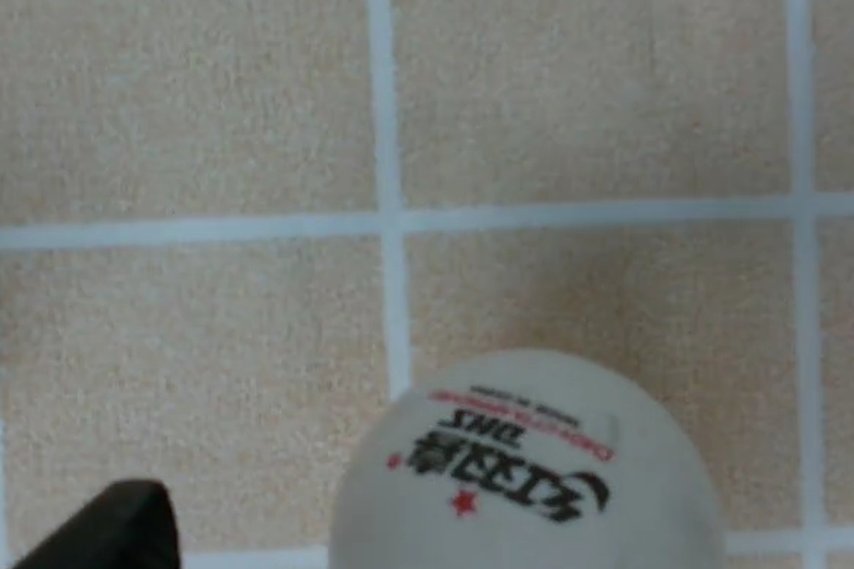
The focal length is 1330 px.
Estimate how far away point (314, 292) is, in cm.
15.4
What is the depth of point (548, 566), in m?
0.116
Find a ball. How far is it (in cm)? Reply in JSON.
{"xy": [523, 556], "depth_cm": 11.6}
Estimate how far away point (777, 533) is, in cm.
15.6
